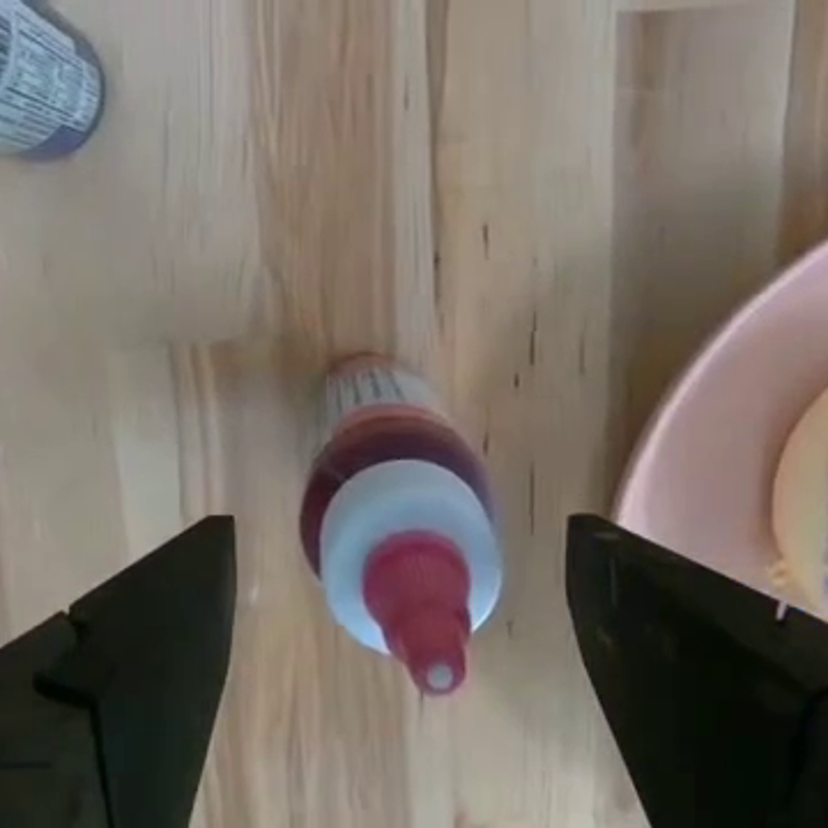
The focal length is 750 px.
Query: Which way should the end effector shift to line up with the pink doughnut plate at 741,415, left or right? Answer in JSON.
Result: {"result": "right"}
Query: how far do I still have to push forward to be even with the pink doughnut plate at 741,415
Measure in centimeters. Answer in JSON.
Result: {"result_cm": 8.0}
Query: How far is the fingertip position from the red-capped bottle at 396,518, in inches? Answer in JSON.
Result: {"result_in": 0.2}
